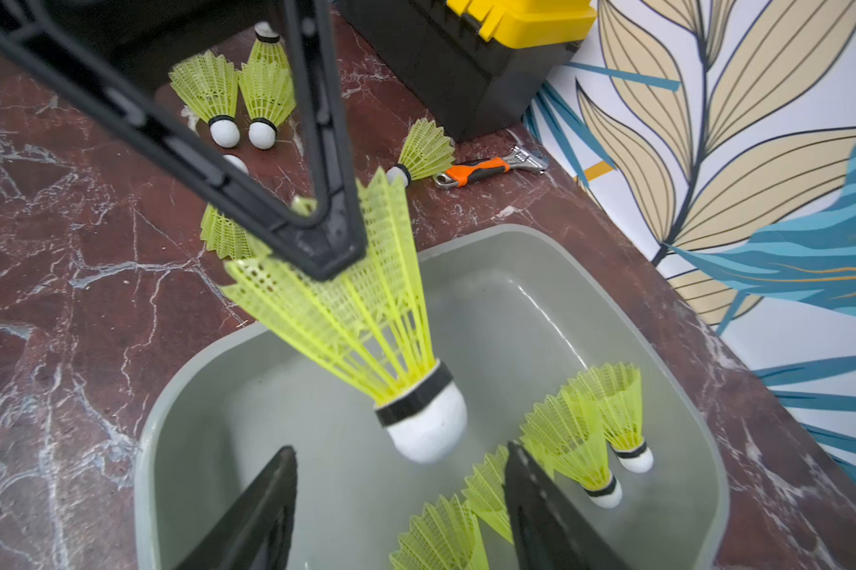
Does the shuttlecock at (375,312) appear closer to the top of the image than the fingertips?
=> yes
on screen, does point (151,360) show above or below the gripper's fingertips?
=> above
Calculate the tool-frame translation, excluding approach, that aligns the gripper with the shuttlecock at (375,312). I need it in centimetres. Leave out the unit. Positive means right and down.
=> (-0.8, -3.7)
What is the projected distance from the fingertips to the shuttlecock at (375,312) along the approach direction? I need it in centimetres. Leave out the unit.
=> 1.7
